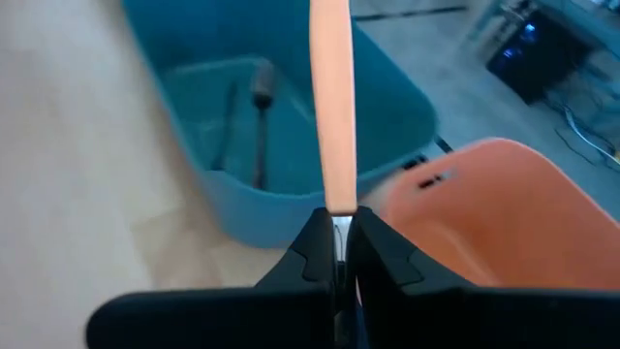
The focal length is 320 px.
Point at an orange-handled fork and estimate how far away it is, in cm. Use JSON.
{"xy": [332, 107], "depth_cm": 8.9}
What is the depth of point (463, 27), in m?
2.733
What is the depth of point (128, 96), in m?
0.323
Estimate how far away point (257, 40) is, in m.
0.383
